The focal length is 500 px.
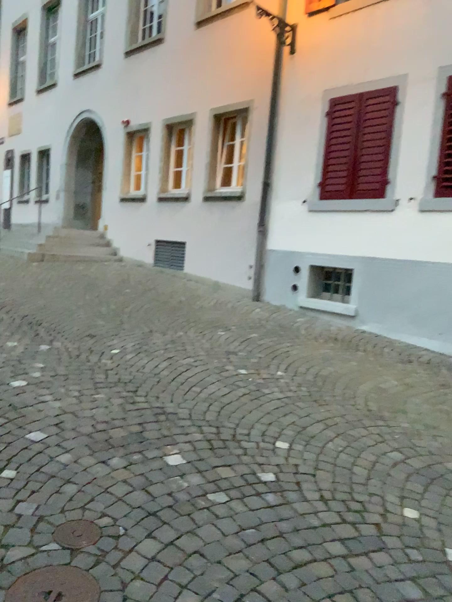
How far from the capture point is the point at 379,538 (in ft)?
7.24

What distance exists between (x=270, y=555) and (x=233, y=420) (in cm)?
131

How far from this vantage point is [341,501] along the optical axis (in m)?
2.47

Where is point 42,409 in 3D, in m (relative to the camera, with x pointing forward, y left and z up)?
(3.03, 1.11, -0.70)

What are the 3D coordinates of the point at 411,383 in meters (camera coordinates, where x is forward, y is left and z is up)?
(4.43, -1.66, -0.79)

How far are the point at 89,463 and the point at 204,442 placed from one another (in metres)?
0.70

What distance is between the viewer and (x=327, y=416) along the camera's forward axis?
3543 millimetres

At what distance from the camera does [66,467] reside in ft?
7.97

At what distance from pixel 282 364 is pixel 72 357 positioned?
187 cm

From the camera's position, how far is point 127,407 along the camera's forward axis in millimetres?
3266

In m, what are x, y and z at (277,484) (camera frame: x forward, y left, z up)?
(2.54, -0.27, -0.97)

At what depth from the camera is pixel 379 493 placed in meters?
2.59

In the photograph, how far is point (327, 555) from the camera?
2051 millimetres

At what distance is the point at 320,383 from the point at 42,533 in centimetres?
274

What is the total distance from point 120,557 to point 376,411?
7.84 ft

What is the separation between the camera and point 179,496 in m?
2.32

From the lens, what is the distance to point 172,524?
83.1 inches
